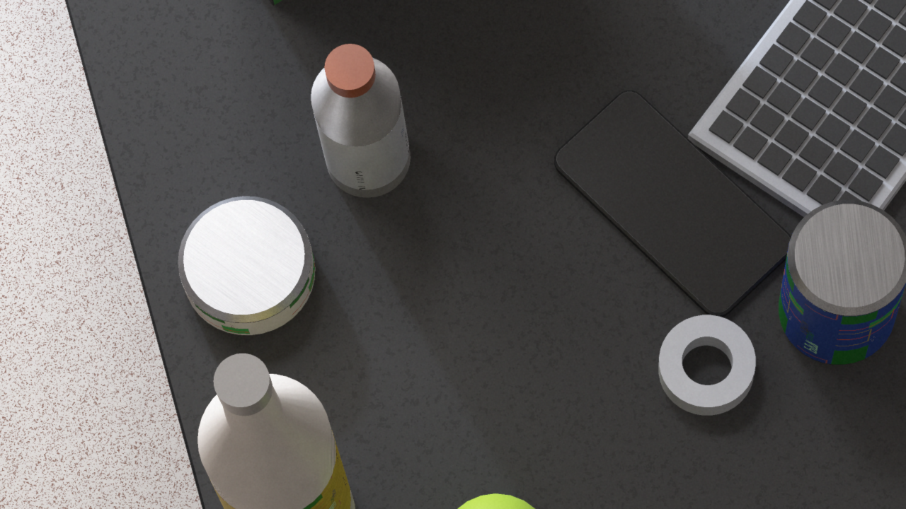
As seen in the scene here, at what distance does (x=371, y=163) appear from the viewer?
6.313 feet

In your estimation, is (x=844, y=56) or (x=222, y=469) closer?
(x=222, y=469)

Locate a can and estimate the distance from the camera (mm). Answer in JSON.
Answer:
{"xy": [843, 281], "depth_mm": 1832}

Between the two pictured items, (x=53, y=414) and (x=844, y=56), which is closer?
(x=844, y=56)

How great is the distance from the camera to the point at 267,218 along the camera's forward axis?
1943mm

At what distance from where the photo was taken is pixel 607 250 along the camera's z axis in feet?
6.437

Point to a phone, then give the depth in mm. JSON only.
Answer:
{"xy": [673, 203], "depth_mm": 1961}

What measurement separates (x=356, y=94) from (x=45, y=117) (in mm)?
978

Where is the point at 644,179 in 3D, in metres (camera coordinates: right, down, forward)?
(0.123, -0.049, 1.968)

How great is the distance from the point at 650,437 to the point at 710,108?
0.725 ft

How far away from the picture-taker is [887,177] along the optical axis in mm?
1954

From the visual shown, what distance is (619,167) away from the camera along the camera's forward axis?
1.971 m

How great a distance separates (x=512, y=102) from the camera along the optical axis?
199.8 centimetres

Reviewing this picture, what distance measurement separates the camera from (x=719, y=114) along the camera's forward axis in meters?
1.974

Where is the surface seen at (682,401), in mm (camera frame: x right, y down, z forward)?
(143, 92, 1909)

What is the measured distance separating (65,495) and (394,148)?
33.04 inches

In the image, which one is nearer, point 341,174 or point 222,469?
point 222,469

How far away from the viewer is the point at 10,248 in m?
2.734

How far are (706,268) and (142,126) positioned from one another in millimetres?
381
